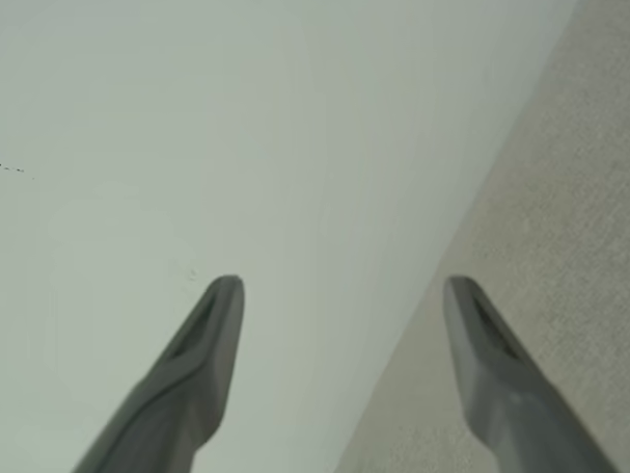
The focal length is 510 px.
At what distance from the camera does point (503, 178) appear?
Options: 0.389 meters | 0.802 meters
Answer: 0.389 meters
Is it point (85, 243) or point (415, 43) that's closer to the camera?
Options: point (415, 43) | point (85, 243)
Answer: point (415, 43)
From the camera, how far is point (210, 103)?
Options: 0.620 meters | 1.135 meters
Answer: 0.620 meters
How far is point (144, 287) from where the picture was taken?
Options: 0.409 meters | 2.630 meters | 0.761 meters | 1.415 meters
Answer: 0.761 meters
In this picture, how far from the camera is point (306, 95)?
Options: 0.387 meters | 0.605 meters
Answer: 0.605 meters
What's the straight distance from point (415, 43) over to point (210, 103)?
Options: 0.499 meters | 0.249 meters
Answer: 0.249 meters
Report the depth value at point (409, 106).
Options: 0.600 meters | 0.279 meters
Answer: 0.600 meters
